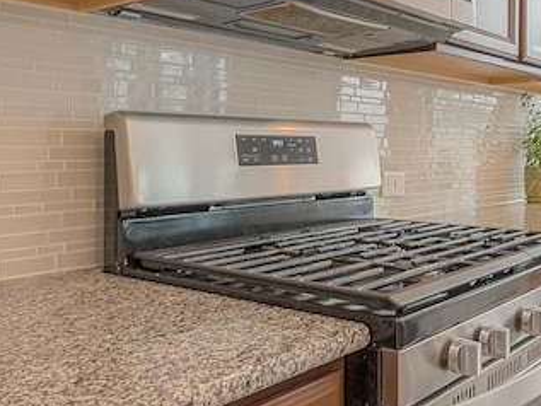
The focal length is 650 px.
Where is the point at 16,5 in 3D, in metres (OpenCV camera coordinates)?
(-0.44, -0.35, 1.16)

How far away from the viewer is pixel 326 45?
1593mm

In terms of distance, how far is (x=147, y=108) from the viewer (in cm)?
135

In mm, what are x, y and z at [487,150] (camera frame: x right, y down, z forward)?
(830, -197, 2394)

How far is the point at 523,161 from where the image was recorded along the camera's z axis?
8.61ft

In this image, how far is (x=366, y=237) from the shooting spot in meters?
1.43

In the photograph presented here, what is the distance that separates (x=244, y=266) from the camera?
1107 mm

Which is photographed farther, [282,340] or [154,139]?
[154,139]

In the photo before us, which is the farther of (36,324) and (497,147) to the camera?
(497,147)

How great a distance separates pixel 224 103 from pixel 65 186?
1.33ft

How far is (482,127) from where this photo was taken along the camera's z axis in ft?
7.74

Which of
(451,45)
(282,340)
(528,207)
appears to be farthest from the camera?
(528,207)

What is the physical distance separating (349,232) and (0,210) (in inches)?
28.4

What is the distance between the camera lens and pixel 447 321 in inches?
37.4

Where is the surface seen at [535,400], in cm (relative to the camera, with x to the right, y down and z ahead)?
(49, 37, 119)

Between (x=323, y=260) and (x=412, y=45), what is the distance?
2.31 ft

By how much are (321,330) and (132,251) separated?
512 mm

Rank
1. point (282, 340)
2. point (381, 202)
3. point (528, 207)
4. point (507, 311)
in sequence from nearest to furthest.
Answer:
1. point (282, 340)
2. point (507, 311)
3. point (381, 202)
4. point (528, 207)

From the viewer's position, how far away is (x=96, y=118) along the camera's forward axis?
128 cm

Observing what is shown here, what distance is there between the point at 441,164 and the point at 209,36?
40.6 inches

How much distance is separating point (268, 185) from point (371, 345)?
65cm

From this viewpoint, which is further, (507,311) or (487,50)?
(487,50)

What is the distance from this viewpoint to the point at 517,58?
187cm
